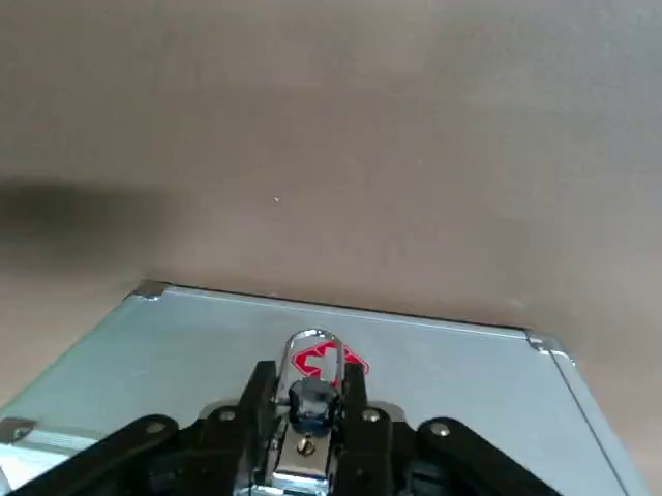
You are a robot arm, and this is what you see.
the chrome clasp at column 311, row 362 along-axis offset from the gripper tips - 2.7 cm
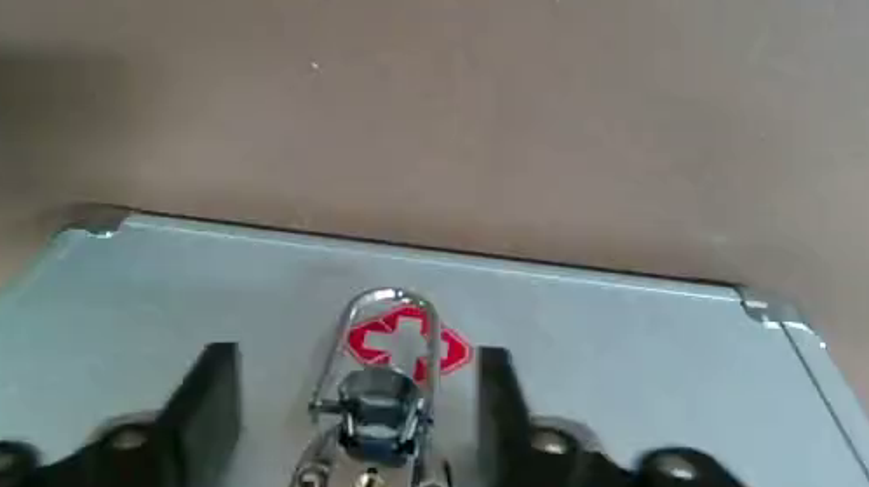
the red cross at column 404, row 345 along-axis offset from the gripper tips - 2.1 cm
